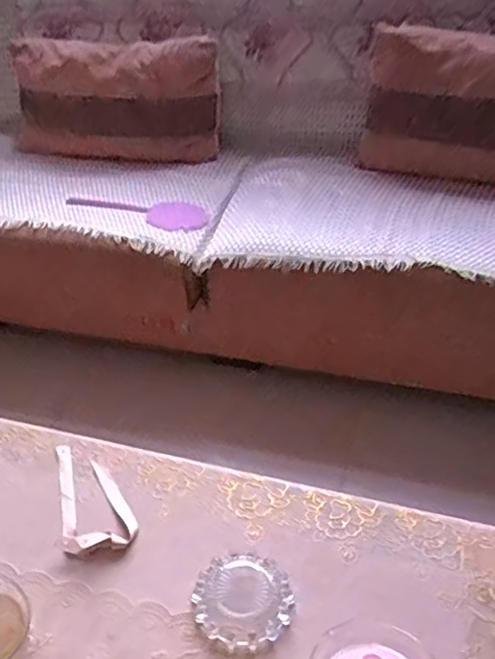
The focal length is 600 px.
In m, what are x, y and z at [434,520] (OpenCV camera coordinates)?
(0.259, 0.266, 0.823)

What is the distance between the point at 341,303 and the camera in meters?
1.445

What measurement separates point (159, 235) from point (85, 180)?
1.216ft

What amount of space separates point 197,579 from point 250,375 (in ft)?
3.373

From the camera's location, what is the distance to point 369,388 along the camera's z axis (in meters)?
1.664

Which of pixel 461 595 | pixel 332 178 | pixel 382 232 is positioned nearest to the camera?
pixel 461 595

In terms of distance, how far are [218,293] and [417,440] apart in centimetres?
71.1

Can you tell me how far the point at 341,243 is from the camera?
1445 mm

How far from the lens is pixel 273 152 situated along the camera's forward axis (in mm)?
1857

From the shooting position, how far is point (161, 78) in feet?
5.769

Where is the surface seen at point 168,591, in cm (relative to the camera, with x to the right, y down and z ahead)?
(-10.5, 34.7, 74.9)

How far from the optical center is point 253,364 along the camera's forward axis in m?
1.715

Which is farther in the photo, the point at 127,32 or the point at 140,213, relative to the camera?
the point at 127,32

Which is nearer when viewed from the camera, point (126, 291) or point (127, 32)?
point (126, 291)

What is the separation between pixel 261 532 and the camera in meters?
0.812

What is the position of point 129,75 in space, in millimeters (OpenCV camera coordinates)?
(-324, -671, 1741)

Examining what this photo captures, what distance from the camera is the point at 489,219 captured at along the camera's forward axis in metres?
1.513

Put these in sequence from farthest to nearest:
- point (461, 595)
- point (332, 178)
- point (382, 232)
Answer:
point (332, 178), point (382, 232), point (461, 595)

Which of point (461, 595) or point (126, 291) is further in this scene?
point (126, 291)

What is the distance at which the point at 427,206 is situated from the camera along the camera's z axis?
155.9 cm

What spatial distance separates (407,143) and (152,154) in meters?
0.711

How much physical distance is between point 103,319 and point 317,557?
1.129 metres

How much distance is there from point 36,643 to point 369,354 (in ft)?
3.530
